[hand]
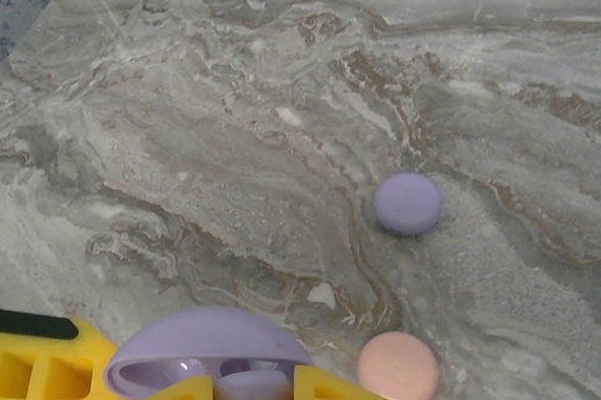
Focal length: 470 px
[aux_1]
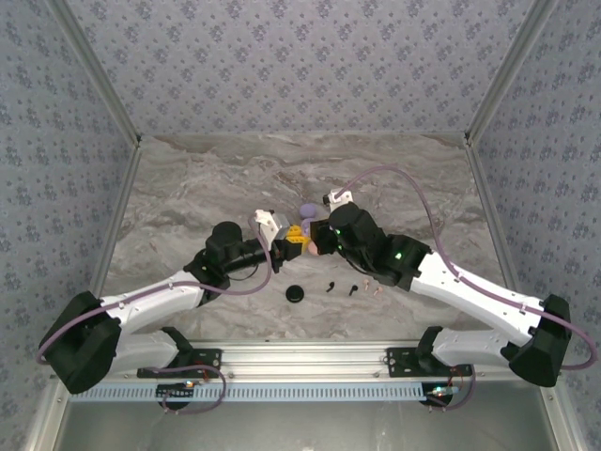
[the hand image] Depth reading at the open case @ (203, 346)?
around 9.7 centimetres
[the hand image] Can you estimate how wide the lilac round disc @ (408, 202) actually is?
around 4.9 centimetres
